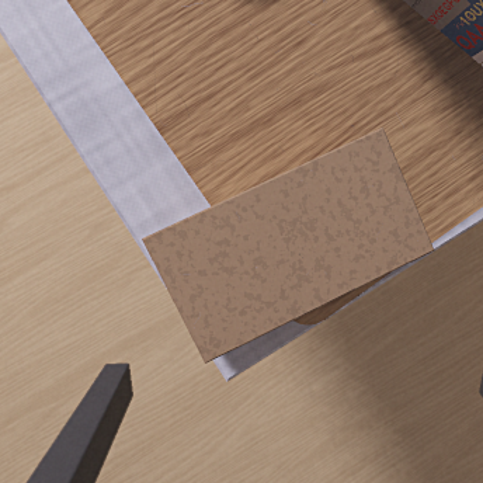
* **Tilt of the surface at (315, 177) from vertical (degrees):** 90
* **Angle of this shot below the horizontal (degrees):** 86
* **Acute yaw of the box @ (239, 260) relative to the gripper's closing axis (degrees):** 25
